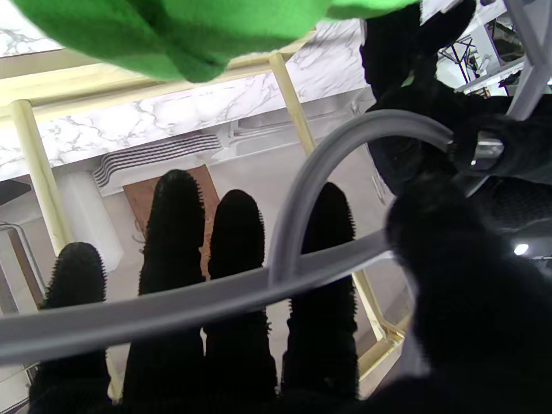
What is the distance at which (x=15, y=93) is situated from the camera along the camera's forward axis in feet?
0.68

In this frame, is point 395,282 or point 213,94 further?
point 395,282

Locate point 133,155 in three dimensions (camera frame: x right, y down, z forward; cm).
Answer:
(-23.8, -8.6, 50.1)

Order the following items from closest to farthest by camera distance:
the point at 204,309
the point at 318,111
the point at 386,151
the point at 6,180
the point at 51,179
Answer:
the point at 204,309 → the point at 386,151 → the point at 51,179 → the point at 6,180 → the point at 318,111

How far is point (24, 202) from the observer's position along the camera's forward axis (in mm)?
410

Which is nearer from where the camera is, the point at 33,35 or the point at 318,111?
the point at 33,35

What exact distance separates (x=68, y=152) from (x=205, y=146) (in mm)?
249

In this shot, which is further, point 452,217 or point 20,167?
point 20,167

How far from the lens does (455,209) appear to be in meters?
0.08

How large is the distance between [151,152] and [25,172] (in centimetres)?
19.0

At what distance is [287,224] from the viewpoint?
3.25 inches

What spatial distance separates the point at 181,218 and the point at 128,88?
25.3 centimetres

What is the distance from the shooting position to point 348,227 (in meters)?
0.09

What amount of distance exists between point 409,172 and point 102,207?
45.0cm

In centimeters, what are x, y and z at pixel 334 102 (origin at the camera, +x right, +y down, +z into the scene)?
(14.8, -26.9, 84.1)

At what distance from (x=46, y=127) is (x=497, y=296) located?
38.5 cm

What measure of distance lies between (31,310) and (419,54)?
0.50 metres

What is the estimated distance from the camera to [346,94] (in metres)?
0.85

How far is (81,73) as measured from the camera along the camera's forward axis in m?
0.22

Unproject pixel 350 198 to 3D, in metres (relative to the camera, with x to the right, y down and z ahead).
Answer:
(0.182, -0.022, 0.818)

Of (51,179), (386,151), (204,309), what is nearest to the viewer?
(204,309)

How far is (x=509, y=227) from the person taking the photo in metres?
0.17

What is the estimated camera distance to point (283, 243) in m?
0.08
